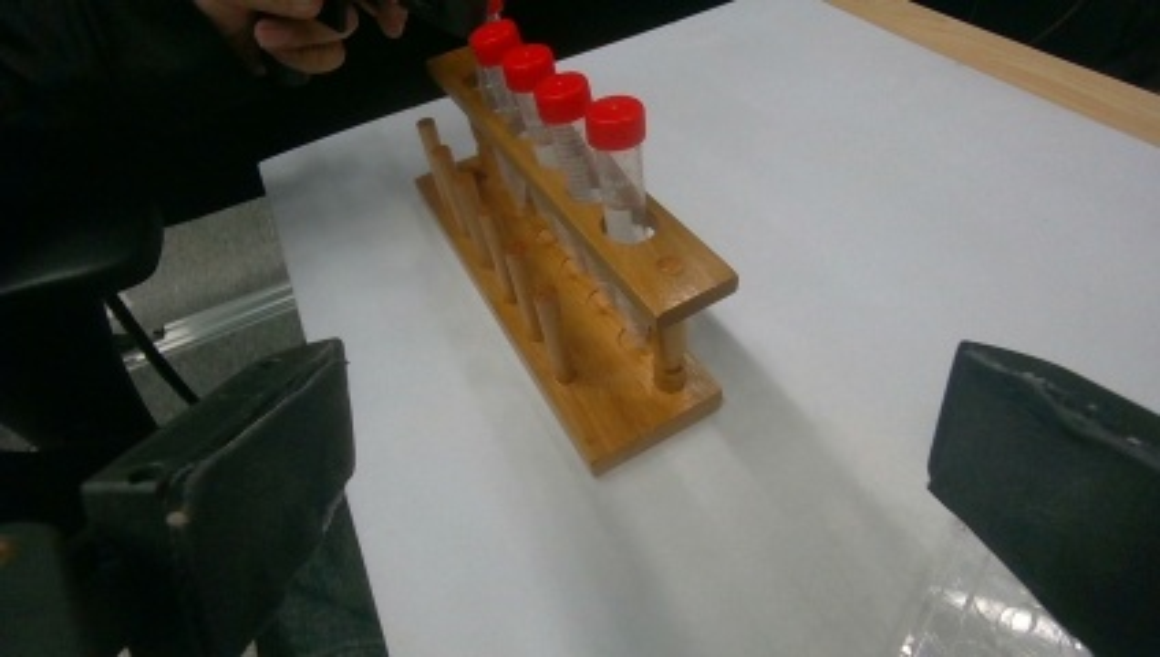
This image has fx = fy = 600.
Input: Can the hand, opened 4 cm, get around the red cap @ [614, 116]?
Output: Yes.
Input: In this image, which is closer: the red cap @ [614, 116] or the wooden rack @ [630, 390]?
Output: The red cap.
